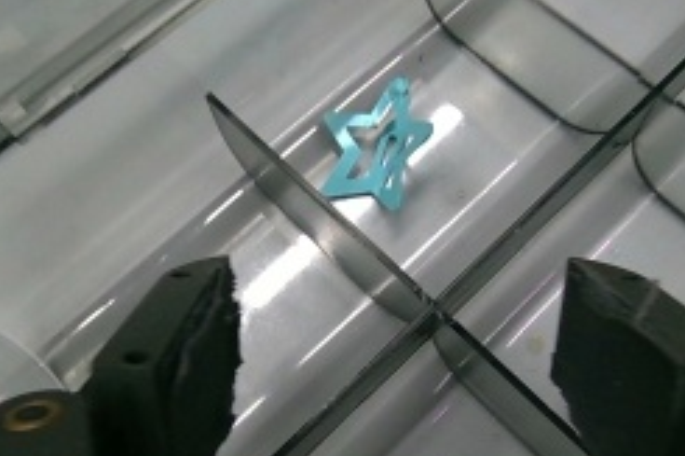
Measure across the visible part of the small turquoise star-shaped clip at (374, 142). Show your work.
Real size ~ 1.8 cm
Opposite edges: (335, 141), (419, 144)
Size in the image = sqrt((419 - 335)**2 + (144 - 141)**2) = 84 px
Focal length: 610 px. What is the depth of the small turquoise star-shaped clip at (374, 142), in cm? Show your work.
Depth = focal length * real size / size in the image = 610 * 1.8 / 84 = 13.1 cm
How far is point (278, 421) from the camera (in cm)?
11.9
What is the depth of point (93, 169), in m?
0.138
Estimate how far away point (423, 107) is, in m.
0.139
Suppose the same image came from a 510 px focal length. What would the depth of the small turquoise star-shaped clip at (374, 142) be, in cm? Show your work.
Depth = focal length * real size / size in the image = 510 * 1.8 / 84 = 10.9 cm
